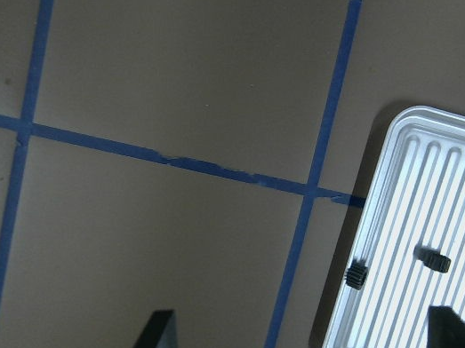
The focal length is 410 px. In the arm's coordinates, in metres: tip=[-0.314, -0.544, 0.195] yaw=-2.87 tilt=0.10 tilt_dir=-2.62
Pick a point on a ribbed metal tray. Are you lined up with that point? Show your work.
Ribbed metal tray: at (460, 188)
Going straight down, the gripper lands at: (261, 215)
Gap right in the image: about 0.178 m
Gap up in the image: about 0.018 m
Image right, in the arm's axes = (cos(yaw), sin(yaw)) = (cos(-2.87), sin(-2.87)) = (-0.963, -0.268)
Image up, in the arm's axes = (-sin(yaw), cos(yaw)) = (0.268, -0.963)
Move = gap right * image right + gap up * image up = 0.178 * (-0.963, -0.268) + 0.018 * (0.268, -0.963) = (-0.167, -0.065) m
Target = tip + move = (-0.314, -0.544) + (-0.167, -0.065) = (-0.481, -0.609) m
Length of the move = sqrt((-0.167)^2 + (-0.065)^2) = 0.179 m
Lined up (within 0.02 m)? 0.179 >= 0.02, so no
